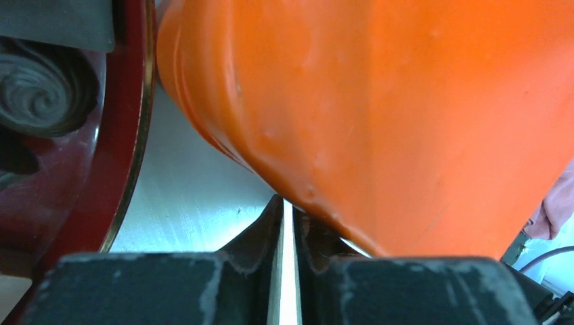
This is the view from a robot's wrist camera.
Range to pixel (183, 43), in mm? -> Around 76 mm.
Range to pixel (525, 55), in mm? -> Around 110 mm.
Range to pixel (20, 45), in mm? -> Around 70 mm.
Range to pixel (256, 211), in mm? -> Around 150 mm.
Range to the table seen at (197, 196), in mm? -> Around 129 mm.
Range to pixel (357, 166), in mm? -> Around 89 mm.
